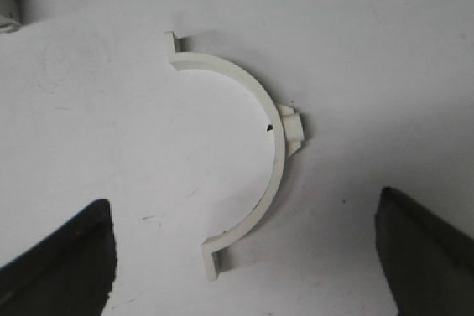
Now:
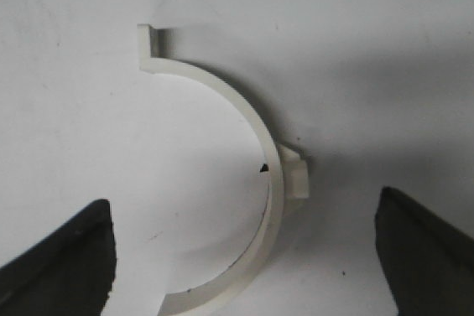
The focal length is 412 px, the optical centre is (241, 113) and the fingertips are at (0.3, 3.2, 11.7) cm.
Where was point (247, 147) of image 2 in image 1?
[254, 114]
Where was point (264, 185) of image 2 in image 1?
[271, 141]
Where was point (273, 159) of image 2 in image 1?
[275, 117]
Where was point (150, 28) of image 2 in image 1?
[174, 35]
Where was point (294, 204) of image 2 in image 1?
[293, 145]
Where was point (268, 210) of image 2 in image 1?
[277, 158]
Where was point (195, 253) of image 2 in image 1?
[225, 201]
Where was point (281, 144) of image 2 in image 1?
[279, 104]
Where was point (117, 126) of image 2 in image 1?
[156, 114]
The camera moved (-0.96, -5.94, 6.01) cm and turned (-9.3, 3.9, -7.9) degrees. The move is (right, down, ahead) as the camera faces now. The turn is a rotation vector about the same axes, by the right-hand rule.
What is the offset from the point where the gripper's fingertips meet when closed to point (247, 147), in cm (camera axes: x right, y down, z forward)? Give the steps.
Same point in image 1: (254, 114)
Lens distortion: small
With the camera's turn undone = (254, 114) rotated by (9.3, -3.9, 7.9) degrees = (230, 47)
Shift in y = 47 − 147 = -100 px
Pixels from centre = 47 − 113 = -66 px
Depth = (focal length × move down − pixels from centre × move ahead) ÷ shift = (412 × (-5.94) − (-66) × 6.01) ÷ (-100) = (-2447.28 − (-396.66)) ÷ (-100) = -2050.62 ÷ (-100) = 20.5 cm
Right of the camera = (x − centre x) × depth ÷ focal length = (247 − 241) × 20.5 ÷ 412 = 0.3 cm
Down from the camera = (y − centre y) × depth ÷ focal length = (147 − 113) × 20.5 ÷ 412 = 1.7 cm
Offset = (right, down, depth) − fingertips = (0.3, 1.7, 20.5) − (0.3, 3.2, 11.7) = (0.0, -1.5, 8.8) cm
Between the fingers? no
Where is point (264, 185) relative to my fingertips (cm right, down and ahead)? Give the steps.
Same point in image 1: (271, 141)
Lens distortion: small
With the camera's turn undone = (271, 141) rotated by (9.3, -3.9, 7.9) degrees = (243, 76)
Shift in y = 76 − 185 = -109 px
Pixels from centre = 76 − 113 = -37 px
Depth = (focal length × move down − pixels from centre × move ahead) ÷ shift = (412 × (-5.94) − (-37) × 6.01) ÷ (-109) = (-2447.28 − (-222.37)) ÷ (-109) = -2224.91 ÷ (-109) = 20.4 cm
Right of the camera = (x − centre x) × depth ÷ focal length = (264 − 241) × 20.4 ÷ 412 = 1.1 cm
Down from the camera = (y − centre y) × depth ÷ focal length = (185 − 113) × 20.4 ÷ 412 = 3.6 cm
Offset = (right, down, depth) − fingertips = (1.1, 3.6, 20.4) − (0.3, 3.2, 11.7) = (0.8, 0.4, 8.7) cm
Between the fingers? no
